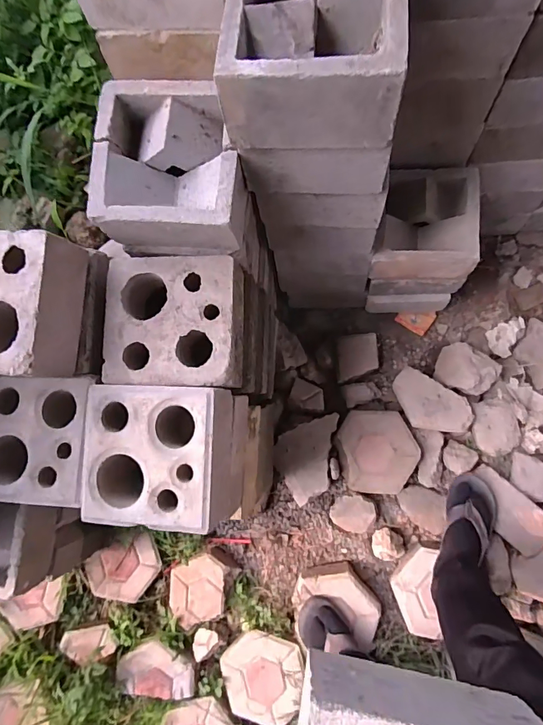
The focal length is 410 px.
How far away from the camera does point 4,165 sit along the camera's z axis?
3.826 feet

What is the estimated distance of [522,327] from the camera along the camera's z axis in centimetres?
105.2

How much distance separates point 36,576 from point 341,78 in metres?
1.004

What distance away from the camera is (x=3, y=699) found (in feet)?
3.300

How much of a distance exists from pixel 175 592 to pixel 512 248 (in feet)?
4.137

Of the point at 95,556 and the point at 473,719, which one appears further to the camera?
the point at 95,556

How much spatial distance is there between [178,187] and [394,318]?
68.0cm

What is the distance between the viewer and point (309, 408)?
104.5cm

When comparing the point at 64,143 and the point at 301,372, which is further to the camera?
the point at 64,143

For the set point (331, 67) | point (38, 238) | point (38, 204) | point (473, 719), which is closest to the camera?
point (473, 719)

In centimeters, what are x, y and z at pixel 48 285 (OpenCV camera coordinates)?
(-30.5, -10.5, 55.4)

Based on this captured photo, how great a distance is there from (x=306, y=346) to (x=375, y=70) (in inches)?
29.28

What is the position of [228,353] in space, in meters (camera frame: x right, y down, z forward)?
(-0.064, -0.013, 0.607)

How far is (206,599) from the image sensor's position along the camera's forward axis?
1.014 m

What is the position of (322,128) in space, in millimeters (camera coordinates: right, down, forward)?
(61, -276, 479)

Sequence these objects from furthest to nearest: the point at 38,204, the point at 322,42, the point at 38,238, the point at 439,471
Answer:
the point at 38,204, the point at 439,471, the point at 38,238, the point at 322,42

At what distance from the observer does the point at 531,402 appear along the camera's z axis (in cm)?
102.3

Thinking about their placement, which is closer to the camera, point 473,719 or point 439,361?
point 473,719

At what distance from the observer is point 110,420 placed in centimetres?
59.8

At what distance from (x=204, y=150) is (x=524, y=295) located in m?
0.914

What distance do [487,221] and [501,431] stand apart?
0.535 meters

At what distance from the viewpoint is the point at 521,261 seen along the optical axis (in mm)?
1073

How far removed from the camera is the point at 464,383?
0.973 meters
